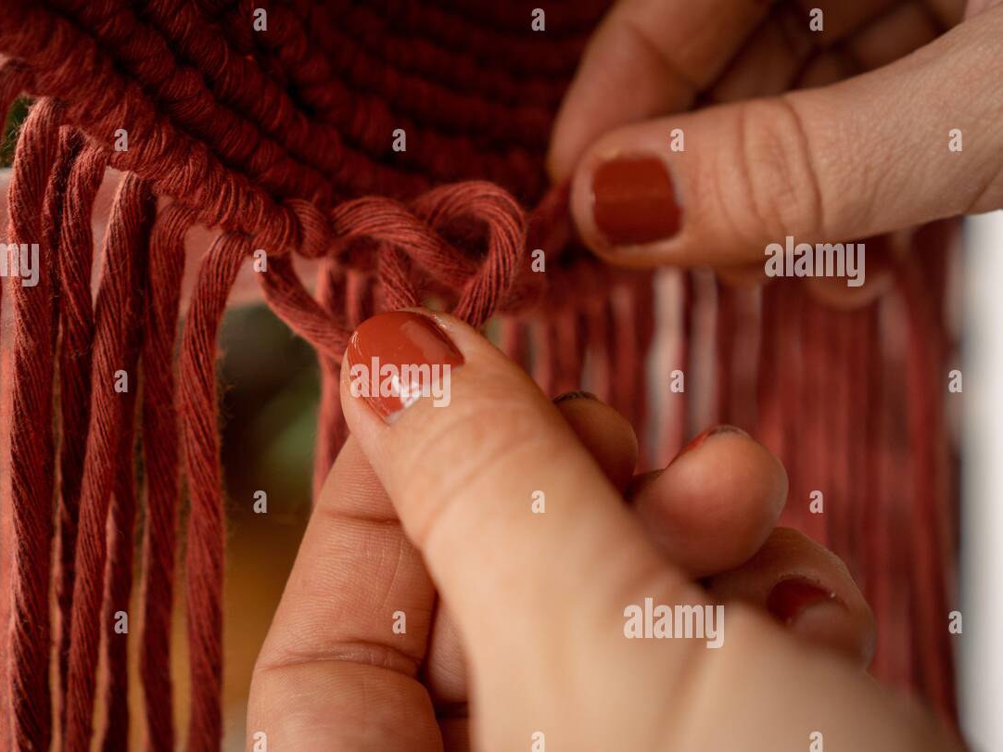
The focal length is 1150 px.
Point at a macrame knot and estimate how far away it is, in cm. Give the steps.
Position in the image: (438, 244)
Edges: (335, 229), (517, 253)
Size in pixels = √((517 - 335)² + (253 - 229)²) = 184 px
Real size ≈ 2.4 cm
Depth = focal length · real size / size in pixels = 1150 · 2.4 / 184 = 15.0 cm
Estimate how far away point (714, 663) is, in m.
0.108
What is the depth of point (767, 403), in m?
0.220
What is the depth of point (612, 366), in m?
0.205
